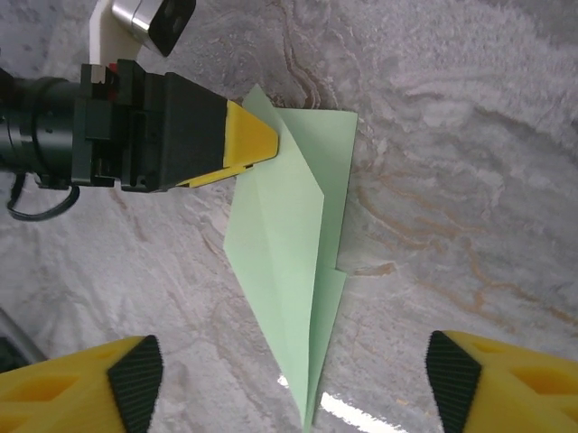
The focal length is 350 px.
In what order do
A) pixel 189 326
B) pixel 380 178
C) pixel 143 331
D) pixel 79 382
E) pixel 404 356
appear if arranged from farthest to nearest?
1. pixel 143 331
2. pixel 189 326
3. pixel 380 178
4. pixel 404 356
5. pixel 79 382

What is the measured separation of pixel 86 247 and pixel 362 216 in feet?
1.08

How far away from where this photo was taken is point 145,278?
317mm

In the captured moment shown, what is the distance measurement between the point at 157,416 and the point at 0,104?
0.24 m

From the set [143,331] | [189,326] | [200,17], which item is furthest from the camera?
[200,17]

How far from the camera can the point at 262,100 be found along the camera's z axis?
0.26 m

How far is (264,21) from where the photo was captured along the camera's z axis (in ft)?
0.93

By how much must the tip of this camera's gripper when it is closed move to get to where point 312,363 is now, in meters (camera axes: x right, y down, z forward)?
(0.012, 0.051, 0.114)

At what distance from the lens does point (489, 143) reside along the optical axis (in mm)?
172

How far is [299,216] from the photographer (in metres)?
0.22

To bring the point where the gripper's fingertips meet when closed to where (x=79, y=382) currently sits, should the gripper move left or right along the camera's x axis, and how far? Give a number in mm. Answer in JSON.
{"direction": "left", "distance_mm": 41}

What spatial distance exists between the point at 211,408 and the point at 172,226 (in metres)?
0.15

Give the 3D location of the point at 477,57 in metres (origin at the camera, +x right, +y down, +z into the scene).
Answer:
(0.098, -0.084, 0.183)

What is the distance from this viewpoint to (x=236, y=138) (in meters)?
0.19

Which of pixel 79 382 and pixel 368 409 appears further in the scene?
pixel 368 409

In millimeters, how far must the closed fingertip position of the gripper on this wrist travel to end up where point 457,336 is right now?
41

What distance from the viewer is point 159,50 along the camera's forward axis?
21.6 centimetres

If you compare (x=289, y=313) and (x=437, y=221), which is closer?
(x=437, y=221)

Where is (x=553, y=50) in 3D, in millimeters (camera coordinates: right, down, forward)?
(123, -78, 163)

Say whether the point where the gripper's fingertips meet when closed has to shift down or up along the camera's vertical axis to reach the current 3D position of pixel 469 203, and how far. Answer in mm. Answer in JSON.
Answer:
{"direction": "up", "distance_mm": 42}

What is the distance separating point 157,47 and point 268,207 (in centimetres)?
12.0

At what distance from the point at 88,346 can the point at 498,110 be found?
40.2cm

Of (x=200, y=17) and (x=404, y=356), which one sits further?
(x=200, y=17)

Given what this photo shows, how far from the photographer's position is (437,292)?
174 mm

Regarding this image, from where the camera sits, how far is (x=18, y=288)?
48.5 cm

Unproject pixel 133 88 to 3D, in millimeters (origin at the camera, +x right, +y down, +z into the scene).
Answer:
(-81, -66, 180)

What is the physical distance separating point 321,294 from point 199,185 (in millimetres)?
107
